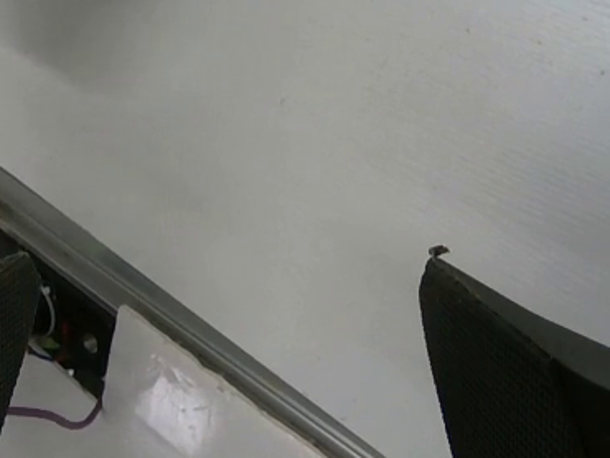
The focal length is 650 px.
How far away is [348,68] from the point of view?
1.391 feet

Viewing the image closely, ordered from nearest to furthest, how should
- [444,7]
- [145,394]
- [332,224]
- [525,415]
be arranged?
[525,415], [444,7], [332,224], [145,394]

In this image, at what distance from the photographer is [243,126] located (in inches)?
18.96

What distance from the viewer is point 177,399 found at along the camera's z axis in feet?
1.916

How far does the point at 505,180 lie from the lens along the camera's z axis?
388 millimetres

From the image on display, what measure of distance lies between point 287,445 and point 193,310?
0.443 ft

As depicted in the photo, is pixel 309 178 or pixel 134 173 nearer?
pixel 309 178

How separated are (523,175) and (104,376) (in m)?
0.451

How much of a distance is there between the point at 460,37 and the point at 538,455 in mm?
328

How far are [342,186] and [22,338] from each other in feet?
1.070

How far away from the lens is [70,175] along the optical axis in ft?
1.997

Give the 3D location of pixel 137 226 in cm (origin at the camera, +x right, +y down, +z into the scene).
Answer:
(-15.1, -0.2, 57.3)

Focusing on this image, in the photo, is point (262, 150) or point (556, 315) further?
point (262, 150)

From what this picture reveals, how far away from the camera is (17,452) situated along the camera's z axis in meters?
0.775

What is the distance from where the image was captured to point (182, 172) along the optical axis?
20.73 inches

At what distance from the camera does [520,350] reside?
9.6 cm

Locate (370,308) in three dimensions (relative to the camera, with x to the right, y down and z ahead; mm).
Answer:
(45, 55, 459)

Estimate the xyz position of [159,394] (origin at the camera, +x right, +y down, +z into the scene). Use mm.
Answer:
(-136, 153, 598)

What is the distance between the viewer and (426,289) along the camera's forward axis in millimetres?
149

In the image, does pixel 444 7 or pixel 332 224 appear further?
pixel 332 224

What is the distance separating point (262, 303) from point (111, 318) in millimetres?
184

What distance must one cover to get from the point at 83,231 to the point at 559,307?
1.417 ft

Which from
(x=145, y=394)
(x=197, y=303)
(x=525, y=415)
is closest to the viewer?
(x=525, y=415)
